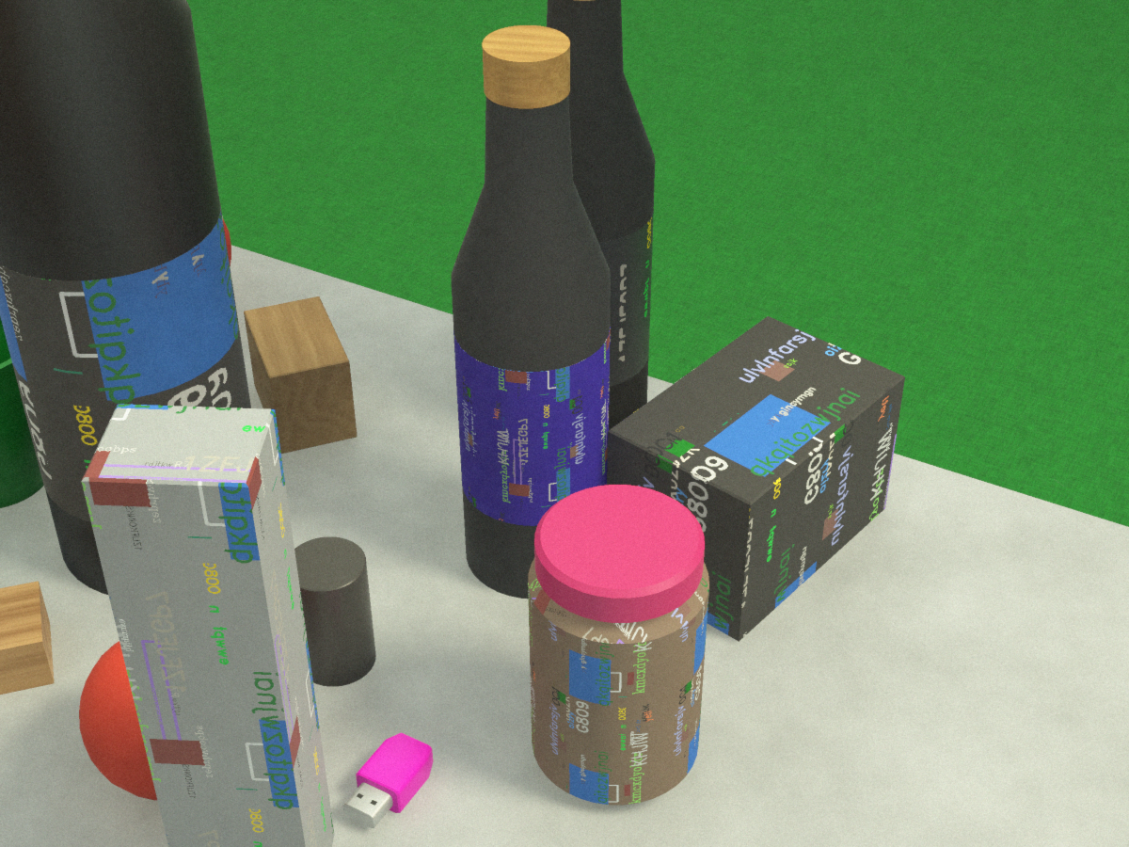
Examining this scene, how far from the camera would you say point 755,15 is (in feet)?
9.359

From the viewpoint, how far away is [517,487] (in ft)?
2.076

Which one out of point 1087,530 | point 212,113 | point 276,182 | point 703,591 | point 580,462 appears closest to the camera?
point 703,591

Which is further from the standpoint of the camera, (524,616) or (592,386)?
(524,616)

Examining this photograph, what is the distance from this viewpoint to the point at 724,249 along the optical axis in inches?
87.58

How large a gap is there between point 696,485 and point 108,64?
10.24 inches

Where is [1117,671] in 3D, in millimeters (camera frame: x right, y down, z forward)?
(216, 97, 635)

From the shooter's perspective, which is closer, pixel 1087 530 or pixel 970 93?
pixel 1087 530

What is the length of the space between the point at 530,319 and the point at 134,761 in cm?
20.6

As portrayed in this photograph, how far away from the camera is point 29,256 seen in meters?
0.572

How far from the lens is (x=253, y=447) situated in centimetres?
44.4

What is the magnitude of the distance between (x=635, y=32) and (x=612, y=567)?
238.5 cm

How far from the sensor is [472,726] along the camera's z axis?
0.613 metres

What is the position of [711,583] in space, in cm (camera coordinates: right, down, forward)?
(5.8, 6.3, 64.2)

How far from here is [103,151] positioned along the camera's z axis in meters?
0.548

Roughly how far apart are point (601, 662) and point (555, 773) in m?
0.067

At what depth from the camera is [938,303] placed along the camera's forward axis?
2.116 m
